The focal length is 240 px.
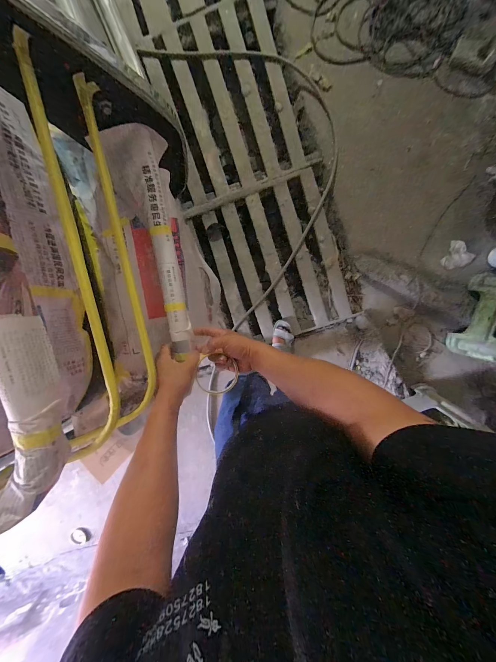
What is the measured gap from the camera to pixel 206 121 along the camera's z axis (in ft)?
3.802

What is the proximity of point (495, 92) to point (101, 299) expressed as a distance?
184.3cm

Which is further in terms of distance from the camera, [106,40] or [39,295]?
[106,40]

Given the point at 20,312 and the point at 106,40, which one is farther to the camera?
the point at 106,40

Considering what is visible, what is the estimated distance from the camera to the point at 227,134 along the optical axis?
1187 mm

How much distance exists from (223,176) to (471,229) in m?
1.215

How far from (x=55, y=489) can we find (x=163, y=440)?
181.9 cm

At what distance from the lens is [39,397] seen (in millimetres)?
244

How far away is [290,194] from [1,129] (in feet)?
3.466

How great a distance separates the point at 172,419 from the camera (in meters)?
0.405

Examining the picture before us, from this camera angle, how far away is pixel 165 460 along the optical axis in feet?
1.199

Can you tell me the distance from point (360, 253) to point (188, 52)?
1.219m

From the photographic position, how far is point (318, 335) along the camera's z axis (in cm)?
128.5

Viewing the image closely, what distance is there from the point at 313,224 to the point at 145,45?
43.08 inches

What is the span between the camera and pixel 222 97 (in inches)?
45.67

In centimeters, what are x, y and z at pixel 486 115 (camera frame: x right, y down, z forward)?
(108.6, -98.2, 110.9)

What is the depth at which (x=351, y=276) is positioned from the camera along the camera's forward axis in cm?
126.0

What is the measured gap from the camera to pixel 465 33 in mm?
1040

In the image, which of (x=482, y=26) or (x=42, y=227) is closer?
(x=42, y=227)

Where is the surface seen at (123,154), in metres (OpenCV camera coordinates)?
(-0.223, -0.314, 0.435)

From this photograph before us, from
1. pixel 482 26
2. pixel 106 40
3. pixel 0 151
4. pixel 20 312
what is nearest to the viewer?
pixel 20 312

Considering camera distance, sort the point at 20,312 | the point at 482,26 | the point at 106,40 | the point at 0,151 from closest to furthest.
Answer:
the point at 20,312 → the point at 0,151 → the point at 106,40 → the point at 482,26

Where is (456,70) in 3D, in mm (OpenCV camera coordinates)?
(932, -1159, 1086)
